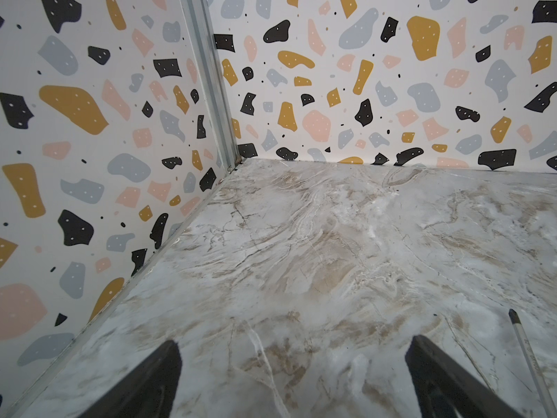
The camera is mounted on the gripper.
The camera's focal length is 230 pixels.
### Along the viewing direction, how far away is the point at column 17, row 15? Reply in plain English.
Along the camera's viewing axis, the point at column 17, row 15 is 22.6 cm out.

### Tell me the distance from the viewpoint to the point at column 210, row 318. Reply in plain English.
The range from the camera to the point at column 210, row 318 is 22.8 cm.

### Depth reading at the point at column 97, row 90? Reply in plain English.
The estimated depth of the point at column 97, row 90 from the camera is 28.9 cm.

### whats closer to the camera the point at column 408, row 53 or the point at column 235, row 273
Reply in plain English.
Comparing how far the point at column 408, row 53 and the point at column 235, row 273 are from the camera, the nearer is the point at column 235, row 273.

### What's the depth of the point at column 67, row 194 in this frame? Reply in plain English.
The point at column 67, row 194 appears at a camera distance of 26.7 cm.

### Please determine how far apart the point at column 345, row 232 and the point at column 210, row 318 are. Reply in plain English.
In the real scene, the point at column 345, row 232 and the point at column 210, row 318 are separated by 17.9 cm, point to point.

